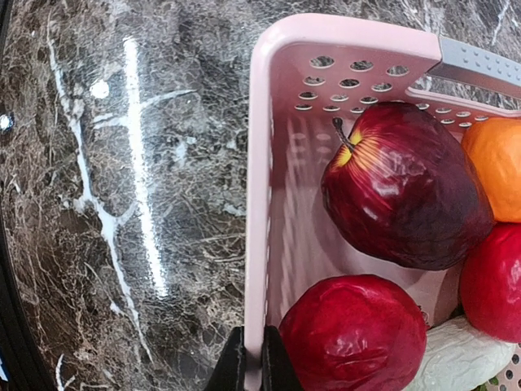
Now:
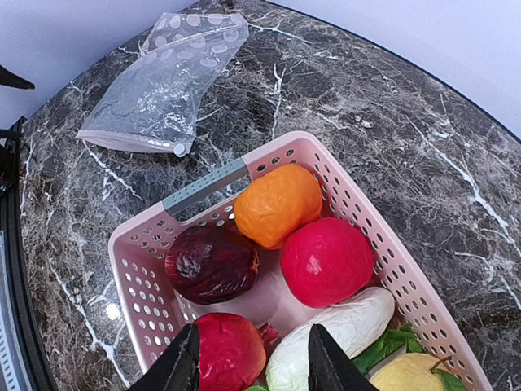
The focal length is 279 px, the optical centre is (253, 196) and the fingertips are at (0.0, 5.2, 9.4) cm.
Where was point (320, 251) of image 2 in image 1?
out of view
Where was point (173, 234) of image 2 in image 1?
[375, 94]
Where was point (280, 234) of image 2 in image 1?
[515, 216]
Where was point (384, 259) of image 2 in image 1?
out of view
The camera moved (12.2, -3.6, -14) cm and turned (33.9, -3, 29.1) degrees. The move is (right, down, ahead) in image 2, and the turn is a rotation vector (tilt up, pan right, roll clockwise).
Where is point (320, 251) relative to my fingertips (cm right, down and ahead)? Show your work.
Match in image 1: out of view, so can't triangulate
Depth ≈ 19.7 cm
Right of the camera ≈ 4.9 cm
Down from the camera ≈ 4.0 cm
From the fingertips = (right, down, depth) − fingertips = (4.9, 4.0, 19.7) − (0.0, 5.2, 9.4) = (4.9, -1.2, 10.3) cm
If I closed now, would that point be between the fingertips? no
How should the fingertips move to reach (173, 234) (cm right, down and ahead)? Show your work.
Match in image 1: (375, 94)
Lens distortion: large, but it has little effect on this depth
Corrected for the turn = (375, 94) rotated by (-33.9, 3, -29.1) degrees = (360, 210)
Shift in x = 360 − 173 = 187 px
Pixels from centre = 360 − 253 = 107 px
Depth = (focal length × move right − pixels from centre × move ahead) ÷ shift = (279 × 12.2 − 107 × (-14)) ÷ 187 = (3403.8 − (-1498)) ÷ 187 = 4901.8 ÷ 187 = 26.2 cm
Right of the camera ≈ -7.7 cm
Down from the camera ≈ 3.7 cm
From the fingertips = (right, down, depth) − fingertips = (-7.7, 3.7, 26.2) − (0.0, 5.2, 9.4) = (-7.7, -1.5, 16.8) cm
If I closed now, would that point be between the fingertips? no
